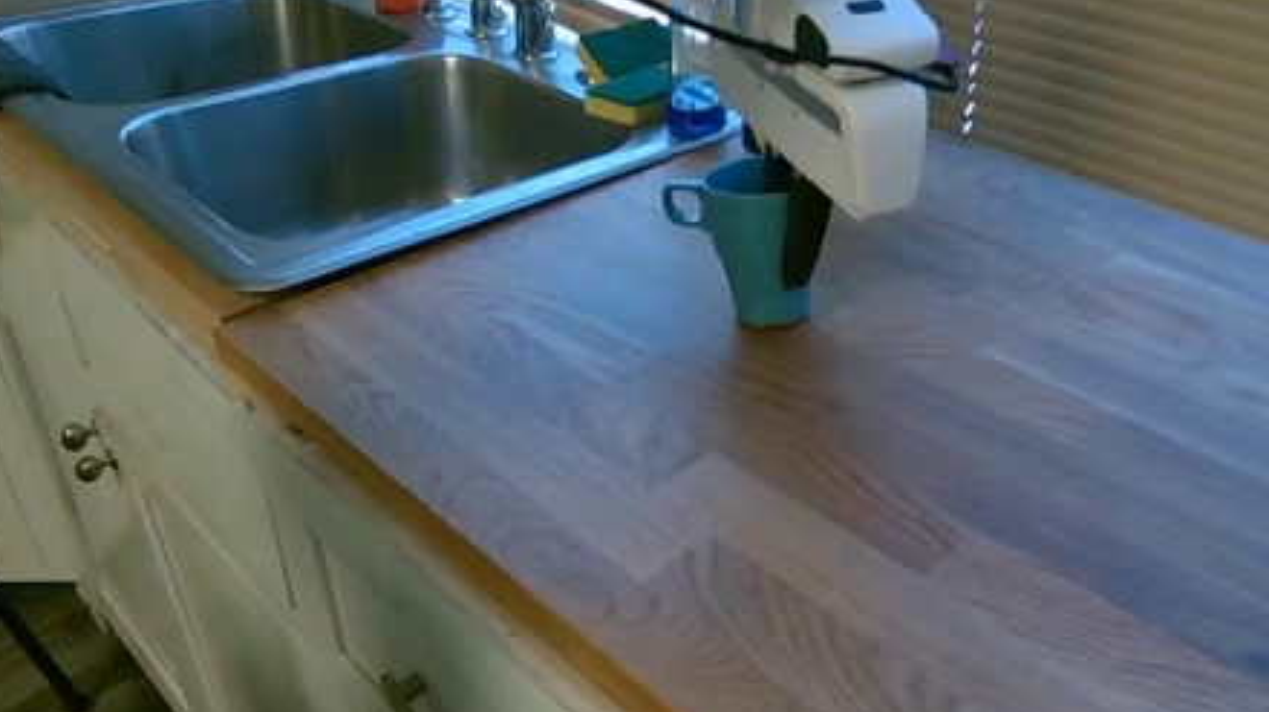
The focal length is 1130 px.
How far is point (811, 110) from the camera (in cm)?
63.4
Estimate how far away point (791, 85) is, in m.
0.650
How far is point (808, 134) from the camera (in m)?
0.640
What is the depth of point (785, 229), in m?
0.714
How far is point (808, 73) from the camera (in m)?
0.602
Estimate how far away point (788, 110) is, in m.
0.656
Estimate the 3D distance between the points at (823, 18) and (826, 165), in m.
0.086
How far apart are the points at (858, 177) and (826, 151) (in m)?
0.039
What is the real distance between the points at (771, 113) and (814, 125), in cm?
5.3
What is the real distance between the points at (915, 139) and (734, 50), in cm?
16.4
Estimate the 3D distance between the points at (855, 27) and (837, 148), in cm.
6.8
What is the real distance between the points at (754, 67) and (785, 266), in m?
0.128
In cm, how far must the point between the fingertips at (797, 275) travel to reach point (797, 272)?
1.5
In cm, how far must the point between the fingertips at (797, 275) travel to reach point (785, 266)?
1.8
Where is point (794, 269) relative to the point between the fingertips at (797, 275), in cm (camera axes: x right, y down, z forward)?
-0.3, -0.3, -1.8
